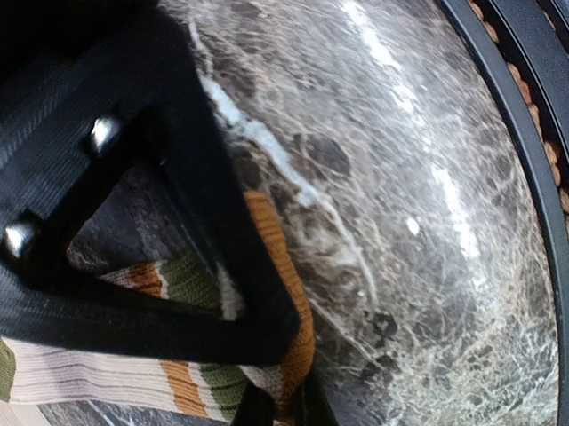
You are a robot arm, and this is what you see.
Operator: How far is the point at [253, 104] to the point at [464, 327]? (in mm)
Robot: They're about 98 mm apart.
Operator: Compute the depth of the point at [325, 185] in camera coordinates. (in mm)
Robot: Looks like 88 mm.
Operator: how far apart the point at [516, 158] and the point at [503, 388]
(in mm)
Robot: ~84 mm
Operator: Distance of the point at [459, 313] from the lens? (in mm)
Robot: Roughly 82 mm from the viewpoint.
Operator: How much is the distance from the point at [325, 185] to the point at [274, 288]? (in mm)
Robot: Somewhere around 34 mm.
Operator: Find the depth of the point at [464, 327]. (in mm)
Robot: Depth: 82 mm.
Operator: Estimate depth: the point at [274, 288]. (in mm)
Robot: Its depth is about 70 mm.
